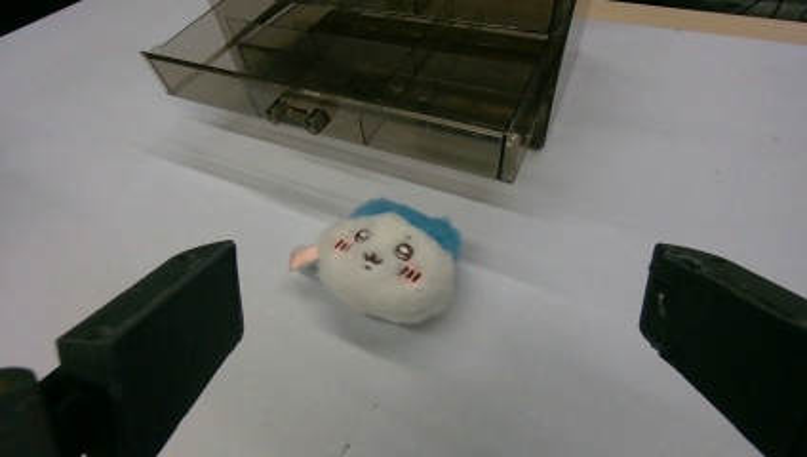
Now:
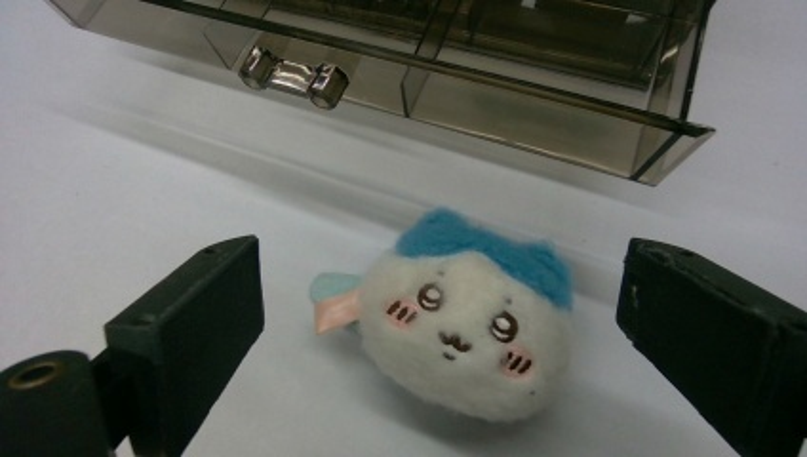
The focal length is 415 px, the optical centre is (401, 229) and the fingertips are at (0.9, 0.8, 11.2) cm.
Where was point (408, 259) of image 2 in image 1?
[353, 219]
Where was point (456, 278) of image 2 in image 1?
[378, 224]
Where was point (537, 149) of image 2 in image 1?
[443, 163]
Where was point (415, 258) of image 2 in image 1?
[357, 218]
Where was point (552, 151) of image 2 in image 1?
[451, 163]
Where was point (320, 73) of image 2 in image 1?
[313, 113]
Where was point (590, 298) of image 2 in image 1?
[483, 267]
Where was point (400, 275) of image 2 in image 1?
[346, 227]
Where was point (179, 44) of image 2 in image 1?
[233, 103]
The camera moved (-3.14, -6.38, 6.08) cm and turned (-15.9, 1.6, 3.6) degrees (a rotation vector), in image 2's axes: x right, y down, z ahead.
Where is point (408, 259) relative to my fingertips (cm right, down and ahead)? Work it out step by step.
Same point in image 1: (353, 219)
Lens distortion: small
Without the rotation = (353, 219) rotated by (15.9, -1.6, -3.6) degrees = (334, 103)
Parallax in y = 103 - 259 = -156 px
Pixels from centre = 103 - 229 = -126 px
Depth = (focal length × move down - pixels from centre × move ahead) / parallax = (415 × (-6.38) - (-126) × 6.08) / (-156) = (-2647.7 - (-766.08)) / (-156) = -1881.62 / (-156) = 12.1 cm
Right of the camera = (x - centre x) × depth / focal length = (408 - 401) × 12.1 / 415 = 0.2 cm
Down from the camera = (y - centre y) × depth / focal length = (259 - 229) × 12.1 / 415 = 0.9 cm
Offset = (right, down, depth) - fingertips = (0.2, 0.9, 12.1) - (0.9, 0.8, 11.2) = (-0.7, 0.1, 0.9) cm
Would the fingertips close on that exact spot? maybe
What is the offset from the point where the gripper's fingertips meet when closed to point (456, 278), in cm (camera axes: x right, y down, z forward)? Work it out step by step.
Same point in image 1: (378, 224)
Lens distortion: small
Without the rotation = (378, 224) rotated by (15.9, -1.6, -3.6) degrees = (361, 107)
Parallax in y = 107 - 278 = -171 px
Pixels from centre = 107 - 229 = -122 px
Depth = (focal length × move down - pixels from centre × move ahead) / parallax = (415 × (-6.38) - (-122) × 6.08) / (-171) = (-2647.7 - (-741.76)) / (-171) = -1905.94 / (-171) = 11.1 cm
Right of the camera = (x - centre x) × depth / focal length = (456 - 401) × 11.1 / 415 = 1.5 cm
Down from the camera = (y - centre y) × depth / focal length = (278 - 229) × 11.1 / 415 = 1.3 cm
Offset = (right, down, depth) - fingertips = (1.5, 1.3, 11.1) - (0.9, 0.8, 11.2) = (0.6, 0.5, -0.1) cm
Would the fingertips close on that exact spot? yes
